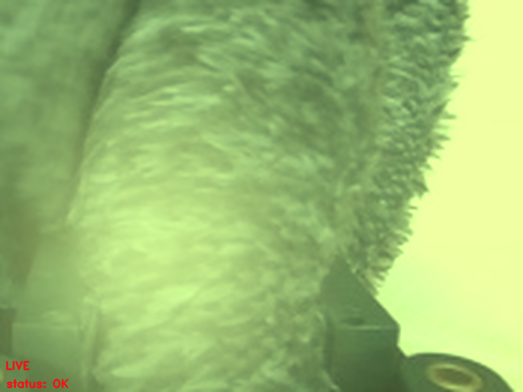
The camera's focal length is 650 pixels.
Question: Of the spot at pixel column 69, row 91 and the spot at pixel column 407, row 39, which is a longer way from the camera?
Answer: the spot at pixel column 407, row 39

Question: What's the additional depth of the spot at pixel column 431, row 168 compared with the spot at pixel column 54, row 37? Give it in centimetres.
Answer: approx. 10.4 cm

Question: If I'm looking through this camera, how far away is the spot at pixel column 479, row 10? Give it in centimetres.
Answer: approx. 20.9 cm

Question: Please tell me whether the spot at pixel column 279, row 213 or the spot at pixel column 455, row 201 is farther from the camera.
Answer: the spot at pixel column 455, row 201

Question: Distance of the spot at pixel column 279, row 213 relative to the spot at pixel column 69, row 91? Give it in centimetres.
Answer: approx. 3.2 cm

